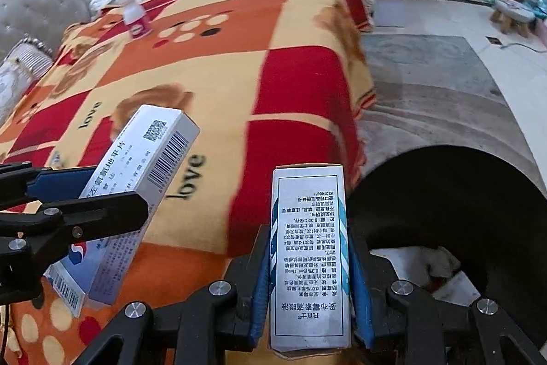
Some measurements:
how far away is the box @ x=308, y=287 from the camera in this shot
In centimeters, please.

8.7

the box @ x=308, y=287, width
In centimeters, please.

2.6

